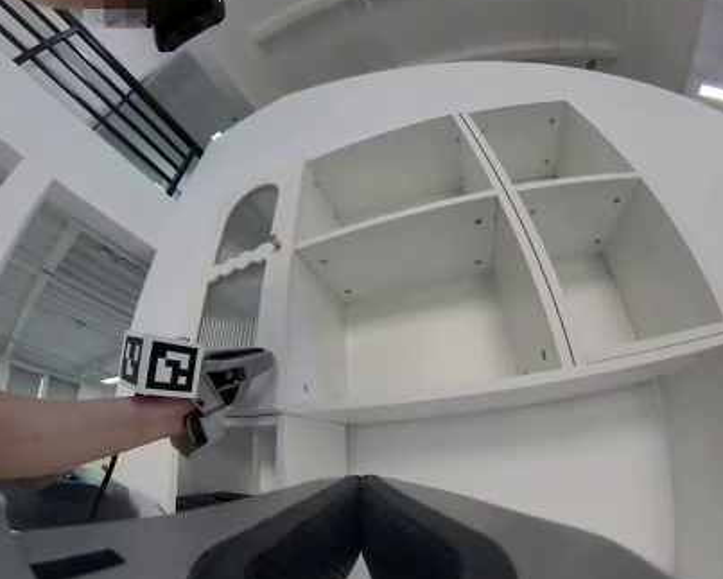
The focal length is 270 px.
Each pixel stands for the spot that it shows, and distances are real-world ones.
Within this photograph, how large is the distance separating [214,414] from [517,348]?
53.3 cm

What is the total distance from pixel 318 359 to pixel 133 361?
0.33 m

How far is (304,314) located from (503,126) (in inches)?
26.05

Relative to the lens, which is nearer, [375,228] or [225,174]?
[375,228]

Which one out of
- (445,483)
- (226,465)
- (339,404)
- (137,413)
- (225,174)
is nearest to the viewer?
(137,413)

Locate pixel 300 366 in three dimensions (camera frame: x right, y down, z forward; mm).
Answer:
(-106, 131, 447)

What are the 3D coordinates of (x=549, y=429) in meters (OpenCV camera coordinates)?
(0.368, 0.255, 0.414)

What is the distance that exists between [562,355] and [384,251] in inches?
14.82

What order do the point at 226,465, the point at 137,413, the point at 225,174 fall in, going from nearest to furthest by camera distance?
the point at 137,413
the point at 226,465
the point at 225,174

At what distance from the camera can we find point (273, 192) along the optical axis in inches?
27.20

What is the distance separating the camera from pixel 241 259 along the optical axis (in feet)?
1.88

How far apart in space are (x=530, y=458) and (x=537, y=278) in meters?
0.34

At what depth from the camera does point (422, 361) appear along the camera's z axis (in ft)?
1.89

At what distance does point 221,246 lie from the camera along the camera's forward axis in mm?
650

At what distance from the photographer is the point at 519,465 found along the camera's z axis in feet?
1.31

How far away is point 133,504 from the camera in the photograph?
490 millimetres

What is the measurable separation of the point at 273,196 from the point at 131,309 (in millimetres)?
2935

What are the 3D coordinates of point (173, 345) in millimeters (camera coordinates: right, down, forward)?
(-210, 55, 262)

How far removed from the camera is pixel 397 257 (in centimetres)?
57.7

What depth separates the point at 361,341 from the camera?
652mm

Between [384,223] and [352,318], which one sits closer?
[384,223]

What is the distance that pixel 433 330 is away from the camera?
1.976 ft

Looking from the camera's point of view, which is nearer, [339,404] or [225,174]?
[339,404]
